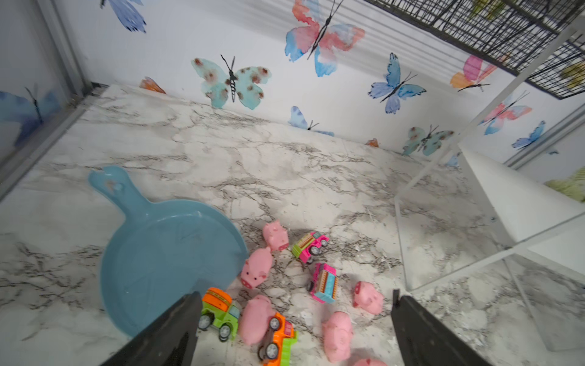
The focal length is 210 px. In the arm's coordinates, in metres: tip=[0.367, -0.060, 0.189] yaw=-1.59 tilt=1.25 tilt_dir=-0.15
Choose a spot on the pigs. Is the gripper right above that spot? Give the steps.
Pigs: pixel (256, 268)
Spot straight below the gripper: (235, 352)
Error right in the picture ≈ 0.006 m
Error up in the picture ≈ 0.074 m
Picture right, in the arm's axes = (cos(yaw), sin(yaw)) = (cos(-1.59), sin(-1.59)) = (-0.019, -1.000)
Picture up, in the arm's axes = (-sin(yaw), cos(yaw)) = (1.000, -0.019)
Move = error right · picture right + error up · picture up = 0.006 · (-0.019, -1.000) + 0.074 · (1.000, -0.019) = (0.074, -0.007) m
Goal = tip + move = (0.367, -0.060) + (0.074, -0.007) = (0.441, -0.067) m
Distance to move = √(0.074² + (-0.007)²) = 0.074 m
Lined up (within 0.02 m)? 0.074 ≥ 0.02, so no
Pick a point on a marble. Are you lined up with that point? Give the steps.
Marble: pixel (284, 177)
Spot straight below the gripper: (235, 352)
Error right in the picture ≈ 0.041 m
Error up in the picture ≈ 0.253 m
Picture right, in the arm's axes = (cos(yaw), sin(yaw)) = (cos(-1.59), sin(-1.59)) = (-0.019, -1.000)
Picture up, in the arm's axes = (-sin(yaw), cos(yaw)) = (1.000, -0.019)
Move = error right · picture right + error up · picture up = 0.041 · (-0.019, -1.000) + 0.253 · (1.000, -0.019) = (0.252, -0.046) m
Goal = tip + move = (0.367, -0.060) + (0.252, -0.046) = (0.619, -0.106) m
Distance to move = √(0.252² + (-0.046)²) = 0.256 m
Lined up (within 0.02 m)? 0.256 ≥ 0.02, so no
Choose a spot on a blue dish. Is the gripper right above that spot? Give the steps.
Blue dish: pixel (164, 254)
Spot straight below the gripper: (235, 352)
Error right in the picture ≈ -0.102 m
Error up in the picture ≈ 0.084 m
Picture right, in the arm's axes = (cos(yaw), sin(yaw)) = (cos(-1.59), sin(-1.59)) = (-0.019, -1.000)
Picture up, in the arm's axes = (-sin(yaw), cos(yaw)) = (1.000, -0.019)
Move = error right · picture right + error up · picture up = -0.102 · (-0.019, -1.000) + 0.084 · (1.000, -0.019) = (0.086, 0.100) m
Goal = tip + move = (0.367, -0.060) + (0.086, 0.100) = (0.453, 0.040) m
Distance to move = √(0.086² + 0.100²) = 0.132 m
Lined up (within 0.02 m)? 0.132 ≥ 0.02, so no
